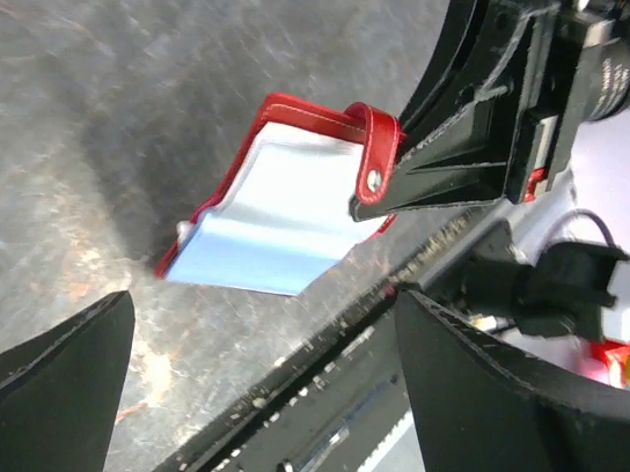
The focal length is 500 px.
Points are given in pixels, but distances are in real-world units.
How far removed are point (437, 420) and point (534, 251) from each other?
2.075 feet

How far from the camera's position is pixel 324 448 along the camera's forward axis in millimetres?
433

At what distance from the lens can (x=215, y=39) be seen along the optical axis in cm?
33.7

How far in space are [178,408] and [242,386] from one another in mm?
53

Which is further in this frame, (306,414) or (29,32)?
(306,414)

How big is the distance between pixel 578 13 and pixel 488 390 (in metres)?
0.189

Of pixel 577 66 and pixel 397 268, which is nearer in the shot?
pixel 577 66

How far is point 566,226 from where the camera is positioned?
0.751 meters

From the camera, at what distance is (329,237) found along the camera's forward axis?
0.281 metres

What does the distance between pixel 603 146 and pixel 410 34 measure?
0.390 meters

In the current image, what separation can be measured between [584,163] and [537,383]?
757mm

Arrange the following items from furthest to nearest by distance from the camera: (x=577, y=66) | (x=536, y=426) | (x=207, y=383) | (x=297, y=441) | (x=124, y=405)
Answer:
(x=297, y=441), (x=207, y=383), (x=124, y=405), (x=577, y=66), (x=536, y=426)

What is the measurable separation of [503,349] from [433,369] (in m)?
0.022

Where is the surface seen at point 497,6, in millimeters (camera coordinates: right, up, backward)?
(77, 98, -221)

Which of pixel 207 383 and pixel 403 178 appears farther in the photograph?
pixel 207 383

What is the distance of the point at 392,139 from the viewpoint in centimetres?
22.8

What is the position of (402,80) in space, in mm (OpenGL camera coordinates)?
(80, 145, -478)

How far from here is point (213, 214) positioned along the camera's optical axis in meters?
0.251

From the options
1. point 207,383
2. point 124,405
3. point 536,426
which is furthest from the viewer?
point 207,383

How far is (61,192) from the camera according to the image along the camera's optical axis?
27.4 cm

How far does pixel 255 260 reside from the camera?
0.293m

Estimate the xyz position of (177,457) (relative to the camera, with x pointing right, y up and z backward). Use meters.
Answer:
(-0.095, -0.154, -0.338)

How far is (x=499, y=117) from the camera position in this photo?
0.251 meters
